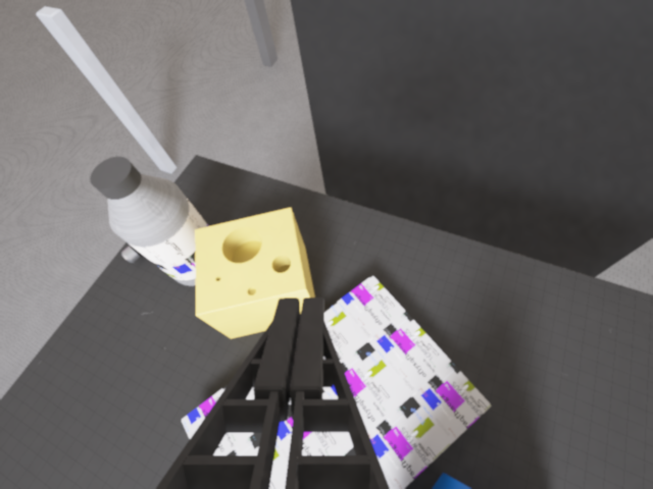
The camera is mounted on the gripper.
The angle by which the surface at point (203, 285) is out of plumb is 90 degrees.
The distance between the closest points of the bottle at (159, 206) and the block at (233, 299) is 4 millimetres.
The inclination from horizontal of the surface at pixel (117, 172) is 0 degrees.
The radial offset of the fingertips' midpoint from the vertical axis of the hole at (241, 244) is 126 millimetres.
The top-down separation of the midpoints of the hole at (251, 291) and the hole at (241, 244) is 43 millimetres.
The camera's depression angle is 61 degrees.
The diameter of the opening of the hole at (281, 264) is 15 millimetres.
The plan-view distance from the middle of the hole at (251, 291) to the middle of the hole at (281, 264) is 31 millimetres.
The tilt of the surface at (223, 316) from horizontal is 90 degrees.
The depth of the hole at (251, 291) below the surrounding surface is 4 millimetres.
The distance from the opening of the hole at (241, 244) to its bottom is 24 millimetres.
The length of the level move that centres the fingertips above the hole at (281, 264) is 90 millimetres.
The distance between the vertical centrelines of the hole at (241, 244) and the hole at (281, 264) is 40 millimetres.
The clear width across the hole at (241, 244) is 34 millimetres.
